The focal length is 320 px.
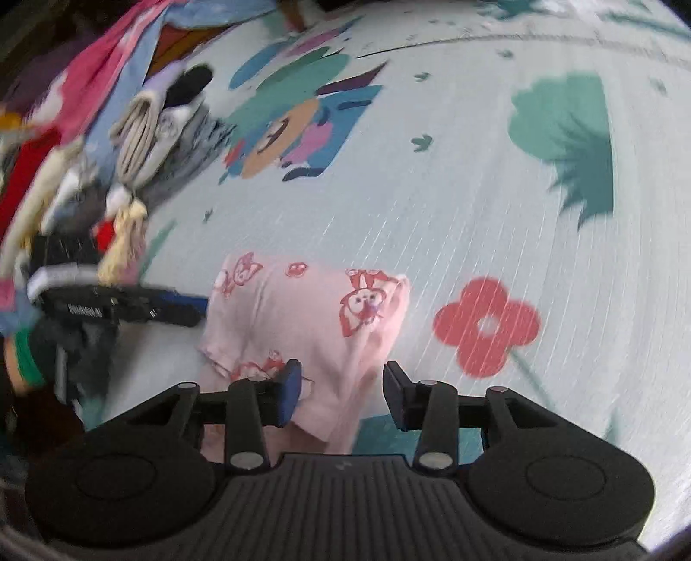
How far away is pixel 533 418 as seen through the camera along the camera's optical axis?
69mm

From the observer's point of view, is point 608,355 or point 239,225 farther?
point 239,225

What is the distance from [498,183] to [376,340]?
0.472 ft

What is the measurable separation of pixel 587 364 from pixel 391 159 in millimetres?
228

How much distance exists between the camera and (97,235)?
1.500 feet

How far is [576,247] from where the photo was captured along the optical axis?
6.14 inches

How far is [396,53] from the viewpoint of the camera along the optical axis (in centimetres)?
39.1

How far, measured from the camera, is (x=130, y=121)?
385 millimetres

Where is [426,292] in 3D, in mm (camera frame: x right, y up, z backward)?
(51, -1, -196)

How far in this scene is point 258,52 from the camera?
32.69 inches

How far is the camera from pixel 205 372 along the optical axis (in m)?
0.259

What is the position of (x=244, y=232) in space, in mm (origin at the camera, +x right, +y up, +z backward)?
(-107, 63, -332)

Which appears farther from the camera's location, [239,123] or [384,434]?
[239,123]

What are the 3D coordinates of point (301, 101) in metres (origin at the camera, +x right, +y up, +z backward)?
(-0.068, 0.305, -0.448)

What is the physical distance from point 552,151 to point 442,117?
0.116 meters

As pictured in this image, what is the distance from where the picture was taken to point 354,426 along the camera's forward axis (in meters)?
0.175

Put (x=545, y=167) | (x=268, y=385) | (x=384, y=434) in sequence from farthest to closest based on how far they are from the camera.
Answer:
(x=545, y=167) > (x=384, y=434) > (x=268, y=385)

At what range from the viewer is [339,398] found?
0.174m

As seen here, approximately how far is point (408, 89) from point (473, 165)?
0.563 feet

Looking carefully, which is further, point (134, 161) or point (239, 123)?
point (239, 123)

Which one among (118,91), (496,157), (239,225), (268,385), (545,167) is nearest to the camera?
(268,385)

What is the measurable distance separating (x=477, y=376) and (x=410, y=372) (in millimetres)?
39

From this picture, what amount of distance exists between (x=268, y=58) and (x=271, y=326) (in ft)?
3.353
